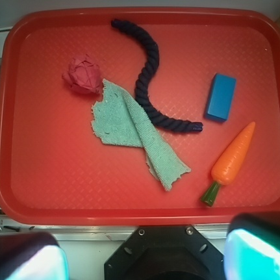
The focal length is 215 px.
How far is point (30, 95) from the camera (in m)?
0.29
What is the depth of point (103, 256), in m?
0.27
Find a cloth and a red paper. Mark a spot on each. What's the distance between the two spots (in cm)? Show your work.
Cloth: pixel (136, 134), depth ≈ 27.8 cm
Red paper: pixel (83, 73), depth ≈ 26.1 cm
Difference across the image ≈ 9.8 cm
Depth difference = 27.8 - 26.1 = 1.7 cm
Straight-line distance = √(difference across the image² + depth difference²) = √(9.8² + 1.7²) = 9.9 cm
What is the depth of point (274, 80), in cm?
29.6
